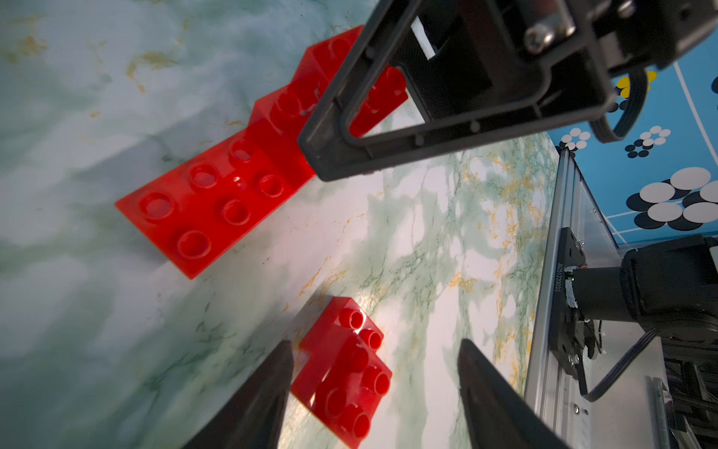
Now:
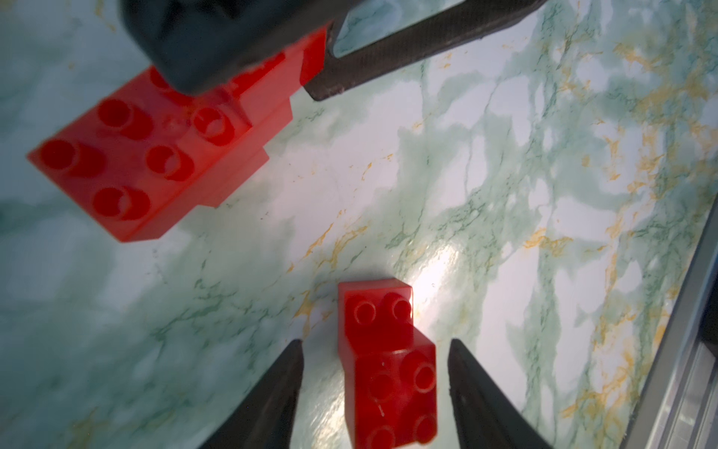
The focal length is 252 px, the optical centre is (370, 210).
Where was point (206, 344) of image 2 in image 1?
[203, 389]
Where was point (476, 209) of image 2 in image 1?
[419, 257]
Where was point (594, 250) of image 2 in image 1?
[489, 288]
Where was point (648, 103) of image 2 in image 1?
[508, 189]
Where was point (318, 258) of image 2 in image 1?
[309, 297]
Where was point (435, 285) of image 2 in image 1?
[395, 318]
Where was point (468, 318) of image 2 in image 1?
[417, 344]
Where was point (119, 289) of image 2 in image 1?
[115, 336]
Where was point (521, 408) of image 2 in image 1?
[455, 418]
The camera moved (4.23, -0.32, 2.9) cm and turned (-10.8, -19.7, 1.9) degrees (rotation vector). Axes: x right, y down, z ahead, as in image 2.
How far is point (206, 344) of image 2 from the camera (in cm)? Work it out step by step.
Match in image 1: (203, 389)
Lens distortion: small, but non-square pixels can throw off triangulation
Depth ≈ 10.5 cm
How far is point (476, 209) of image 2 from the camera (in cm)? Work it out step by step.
Match in image 1: (419, 257)
Lens distortion: small
Without the rotation = (419, 257) rotated by (10.8, 19.7, -1.9) degrees = (519, 208)
Parallax in x = 519 - 476 = 43 px
Pixels from centre = 519 - 370 = 149 px
Depth = (focal length * move right - pixels from centre * move ahead) / parallax = (252 * 4.23 - 149 * 2.9) / 43 = (1065.96 - 432.1) / 43 = 633.86 / 43 = 14.7 cm
